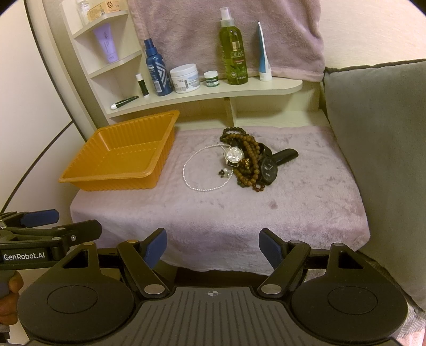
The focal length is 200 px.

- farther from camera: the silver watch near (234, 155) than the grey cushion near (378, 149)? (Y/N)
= Y
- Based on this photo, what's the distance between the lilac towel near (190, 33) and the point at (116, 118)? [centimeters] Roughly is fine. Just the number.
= 31
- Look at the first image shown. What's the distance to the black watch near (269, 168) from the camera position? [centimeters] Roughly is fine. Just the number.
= 32
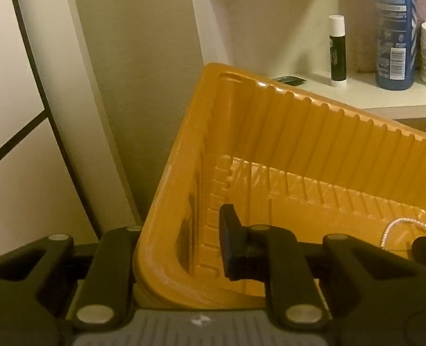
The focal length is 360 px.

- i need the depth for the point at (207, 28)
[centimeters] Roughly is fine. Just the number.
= 27
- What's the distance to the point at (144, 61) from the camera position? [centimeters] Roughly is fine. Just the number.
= 40
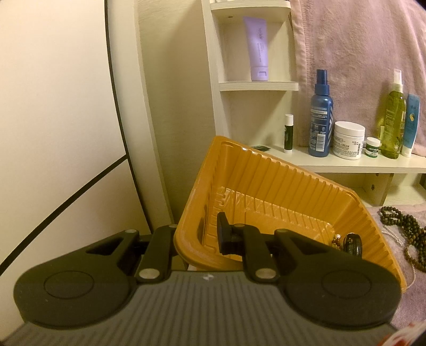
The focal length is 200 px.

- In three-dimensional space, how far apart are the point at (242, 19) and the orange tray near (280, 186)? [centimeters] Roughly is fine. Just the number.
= 28
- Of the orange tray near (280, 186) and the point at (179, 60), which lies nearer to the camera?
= orange tray near (280, 186)
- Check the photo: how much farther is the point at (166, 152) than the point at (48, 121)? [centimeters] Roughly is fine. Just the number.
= 24
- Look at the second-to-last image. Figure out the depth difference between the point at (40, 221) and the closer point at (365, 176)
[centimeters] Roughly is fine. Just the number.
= 9
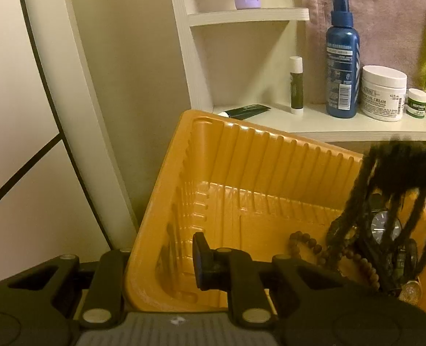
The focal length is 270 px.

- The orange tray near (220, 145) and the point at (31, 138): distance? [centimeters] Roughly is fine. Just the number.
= 24
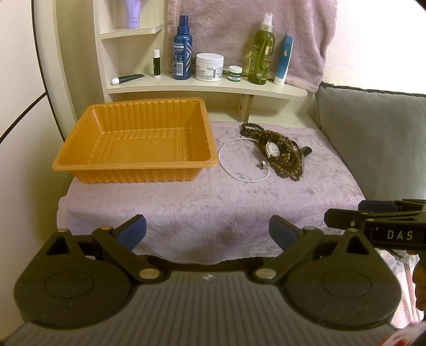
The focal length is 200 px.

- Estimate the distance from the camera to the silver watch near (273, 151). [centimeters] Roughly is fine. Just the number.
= 37
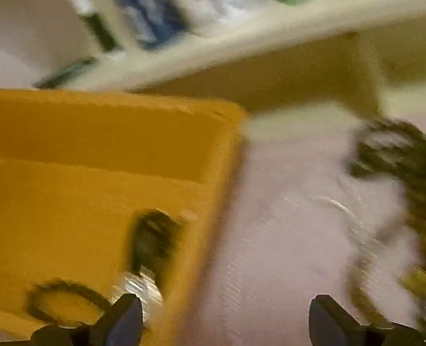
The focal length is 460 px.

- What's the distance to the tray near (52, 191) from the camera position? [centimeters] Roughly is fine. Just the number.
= 40
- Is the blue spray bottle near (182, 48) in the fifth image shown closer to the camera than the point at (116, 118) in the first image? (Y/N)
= Y
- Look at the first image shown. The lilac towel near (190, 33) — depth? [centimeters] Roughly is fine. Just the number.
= 36
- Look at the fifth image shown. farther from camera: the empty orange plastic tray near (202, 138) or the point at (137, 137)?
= point at (137, 137)
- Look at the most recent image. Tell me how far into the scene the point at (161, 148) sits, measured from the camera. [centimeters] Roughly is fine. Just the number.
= 38
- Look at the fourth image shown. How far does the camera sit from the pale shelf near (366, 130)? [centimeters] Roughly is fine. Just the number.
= 28
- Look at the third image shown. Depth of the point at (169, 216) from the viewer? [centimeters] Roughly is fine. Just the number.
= 48
